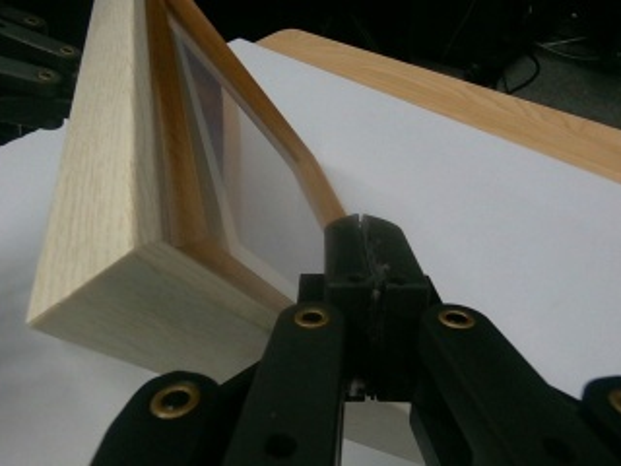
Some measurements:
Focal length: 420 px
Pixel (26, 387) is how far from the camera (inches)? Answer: 10.1 inches.
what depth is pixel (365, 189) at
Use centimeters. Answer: 33.9 centimeters.
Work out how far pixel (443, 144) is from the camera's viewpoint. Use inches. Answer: 14.4 inches.
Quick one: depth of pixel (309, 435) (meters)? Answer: 0.048 meters.
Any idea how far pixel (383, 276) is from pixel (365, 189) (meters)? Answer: 0.264 meters.
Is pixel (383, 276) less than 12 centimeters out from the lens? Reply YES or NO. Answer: YES.
